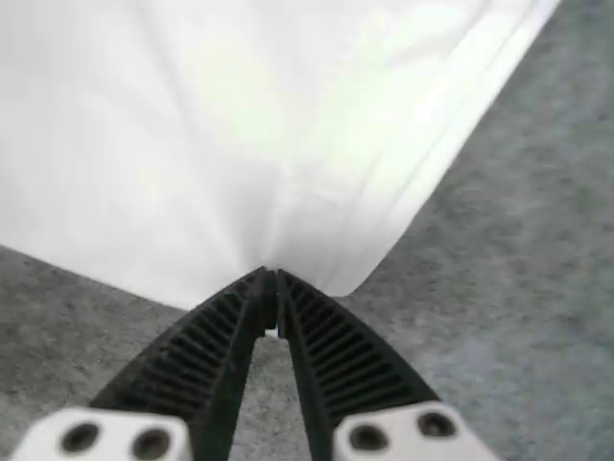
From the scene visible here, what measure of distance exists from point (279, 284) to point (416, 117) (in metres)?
0.059

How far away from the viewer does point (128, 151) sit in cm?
12.3

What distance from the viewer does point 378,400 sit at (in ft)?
0.281

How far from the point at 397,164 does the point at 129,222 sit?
0.081 meters

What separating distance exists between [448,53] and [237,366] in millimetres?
91

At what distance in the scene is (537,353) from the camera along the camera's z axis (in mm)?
154

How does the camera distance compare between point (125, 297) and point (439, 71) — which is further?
point (125, 297)

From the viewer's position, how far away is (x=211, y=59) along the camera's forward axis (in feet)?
0.362

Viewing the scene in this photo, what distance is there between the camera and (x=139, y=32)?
0.109 meters

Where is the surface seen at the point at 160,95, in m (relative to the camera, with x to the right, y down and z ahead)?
(-0.037, -0.034, 0.115)

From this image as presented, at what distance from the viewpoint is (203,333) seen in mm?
101

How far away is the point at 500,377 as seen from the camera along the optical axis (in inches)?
6.30

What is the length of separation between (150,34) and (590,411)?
19.9cm

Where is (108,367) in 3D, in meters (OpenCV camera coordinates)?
(-0.074, 0.054, 0.167)

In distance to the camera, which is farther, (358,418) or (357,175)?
(357,175)

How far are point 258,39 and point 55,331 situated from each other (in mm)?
127

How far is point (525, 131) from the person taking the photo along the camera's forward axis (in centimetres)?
11.6

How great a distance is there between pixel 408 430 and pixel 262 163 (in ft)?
0.252

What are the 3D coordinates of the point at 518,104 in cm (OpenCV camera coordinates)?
(5.6, -3.1, 11.3)

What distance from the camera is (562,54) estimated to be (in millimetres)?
107

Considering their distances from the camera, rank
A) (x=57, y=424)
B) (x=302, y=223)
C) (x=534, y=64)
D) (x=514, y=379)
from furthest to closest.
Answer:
(x=514, y=379) → (x=302, y=223) → (x=534, y=64) → (x=57, y=424)

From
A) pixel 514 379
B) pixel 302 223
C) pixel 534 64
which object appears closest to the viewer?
pixel 534 64

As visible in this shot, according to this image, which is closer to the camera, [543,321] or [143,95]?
[143,95]
